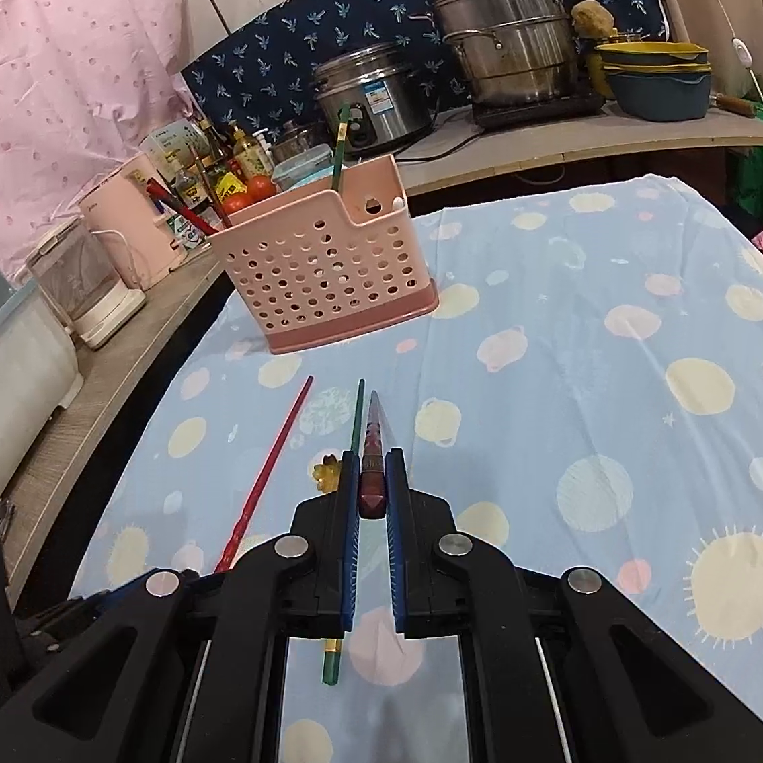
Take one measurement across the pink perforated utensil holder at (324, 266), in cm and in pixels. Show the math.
True size ≈ 16.0 cm
Opposite edges: (297, 187), (347, 337)
Apparent size = √((347 − 297)² + (337 − 187)²) = 158 px
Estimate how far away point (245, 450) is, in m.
0.345
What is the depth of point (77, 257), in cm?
64.1
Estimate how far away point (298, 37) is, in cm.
92.6
